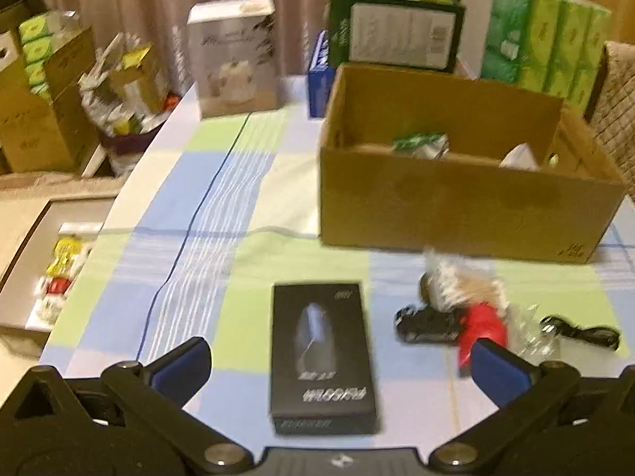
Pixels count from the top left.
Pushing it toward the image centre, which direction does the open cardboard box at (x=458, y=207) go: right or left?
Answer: Left.
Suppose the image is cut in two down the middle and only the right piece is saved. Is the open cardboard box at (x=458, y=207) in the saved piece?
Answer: Yes.
